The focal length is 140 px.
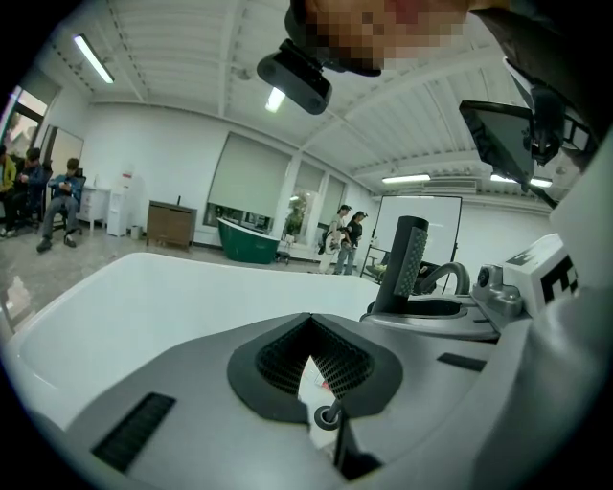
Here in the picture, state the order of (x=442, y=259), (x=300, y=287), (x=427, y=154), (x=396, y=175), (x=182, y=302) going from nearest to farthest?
(x=182, y=302)
(x=300, y=287)
(x=442, y=259)
(x=427, y=154)
(x=396, y=175)

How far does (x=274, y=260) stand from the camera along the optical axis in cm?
306.4

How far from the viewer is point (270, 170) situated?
9.902 feet

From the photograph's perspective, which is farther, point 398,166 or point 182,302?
point 398,166

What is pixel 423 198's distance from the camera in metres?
1.577

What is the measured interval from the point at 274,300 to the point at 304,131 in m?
3.200

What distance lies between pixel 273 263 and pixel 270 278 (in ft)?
7.502

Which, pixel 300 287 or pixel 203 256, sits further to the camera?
pixel 203 256

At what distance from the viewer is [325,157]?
3266mm

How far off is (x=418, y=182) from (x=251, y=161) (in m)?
4.078

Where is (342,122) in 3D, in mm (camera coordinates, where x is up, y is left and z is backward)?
(1900, -545, -1857)

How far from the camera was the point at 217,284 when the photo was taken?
540 millimetres

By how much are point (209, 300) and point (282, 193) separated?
3.073 meters

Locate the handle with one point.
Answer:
(409,264)

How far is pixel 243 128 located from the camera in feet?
8.087

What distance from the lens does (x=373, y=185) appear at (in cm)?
416.8

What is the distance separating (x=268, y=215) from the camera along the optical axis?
3.255 m

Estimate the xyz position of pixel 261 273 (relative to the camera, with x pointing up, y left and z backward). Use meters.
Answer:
(-0.147, 0.223, -0.677)
